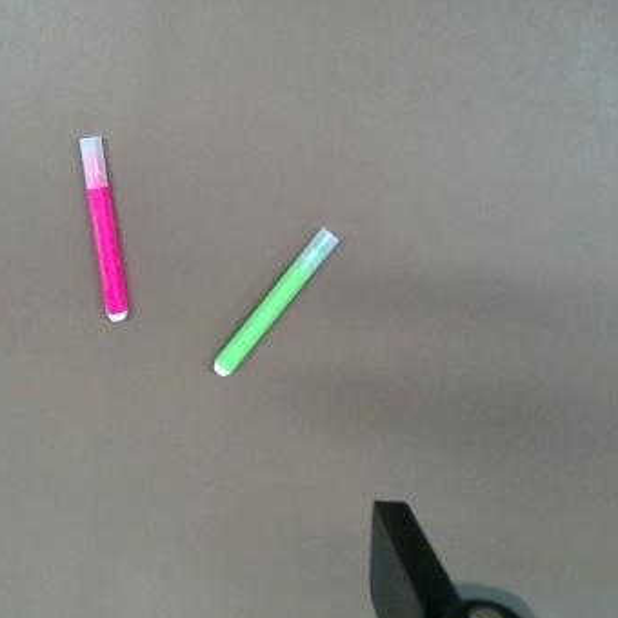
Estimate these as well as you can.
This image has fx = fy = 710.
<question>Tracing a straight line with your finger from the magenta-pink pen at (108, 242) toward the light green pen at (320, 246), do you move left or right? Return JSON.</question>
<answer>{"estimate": "right"}</answer>
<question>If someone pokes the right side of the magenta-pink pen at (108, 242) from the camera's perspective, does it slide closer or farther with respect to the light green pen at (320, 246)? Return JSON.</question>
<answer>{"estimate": "farther"}</answer>
